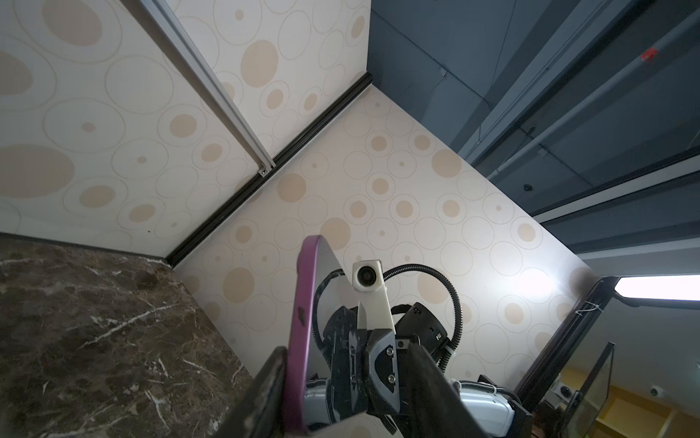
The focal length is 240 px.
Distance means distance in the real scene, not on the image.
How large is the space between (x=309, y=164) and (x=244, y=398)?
84.9 centimetres

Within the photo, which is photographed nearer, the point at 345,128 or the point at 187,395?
the point at 187,395

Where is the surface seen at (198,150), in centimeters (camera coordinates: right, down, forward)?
(-37.4, -16.3, 61.9)

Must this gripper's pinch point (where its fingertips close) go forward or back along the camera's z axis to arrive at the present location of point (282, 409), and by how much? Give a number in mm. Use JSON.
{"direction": "back", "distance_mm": 18}

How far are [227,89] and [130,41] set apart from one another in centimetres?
18.5

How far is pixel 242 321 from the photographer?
0.764 m

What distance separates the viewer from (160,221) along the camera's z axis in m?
0.679

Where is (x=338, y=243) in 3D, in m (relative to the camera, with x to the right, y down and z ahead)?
(-0.028, 0.076, 0.814)

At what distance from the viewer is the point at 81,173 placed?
0.465 meters

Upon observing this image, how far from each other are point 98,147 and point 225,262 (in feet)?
1.460

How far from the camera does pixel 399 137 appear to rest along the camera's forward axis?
2.897 feet

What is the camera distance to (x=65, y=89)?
373 mm

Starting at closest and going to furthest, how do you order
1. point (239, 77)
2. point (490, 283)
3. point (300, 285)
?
point (300, 285)
point (239, 77)
point (490, 283)

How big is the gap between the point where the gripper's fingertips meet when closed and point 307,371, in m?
0.017

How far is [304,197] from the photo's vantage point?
85.4 centimetres

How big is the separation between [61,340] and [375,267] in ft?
1.531

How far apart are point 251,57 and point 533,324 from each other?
1.018 metres

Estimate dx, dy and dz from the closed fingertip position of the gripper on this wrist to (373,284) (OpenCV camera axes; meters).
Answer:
(0.031, 0.018, 0.183)

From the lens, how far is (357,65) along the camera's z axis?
85.7cm

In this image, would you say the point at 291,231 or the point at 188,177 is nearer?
the point at 188,177

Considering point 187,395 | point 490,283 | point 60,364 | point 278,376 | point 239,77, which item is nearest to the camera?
point 278,376

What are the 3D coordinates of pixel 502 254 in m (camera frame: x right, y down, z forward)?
(0.498, 0.105, 0.782)

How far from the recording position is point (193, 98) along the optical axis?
52.4 centimetres

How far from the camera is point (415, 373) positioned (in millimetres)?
82

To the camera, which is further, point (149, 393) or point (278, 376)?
point (149, 393)

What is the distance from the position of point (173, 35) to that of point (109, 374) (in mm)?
511

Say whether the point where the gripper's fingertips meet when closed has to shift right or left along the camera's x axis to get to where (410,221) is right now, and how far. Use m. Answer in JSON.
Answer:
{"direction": "right", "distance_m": 0.212}
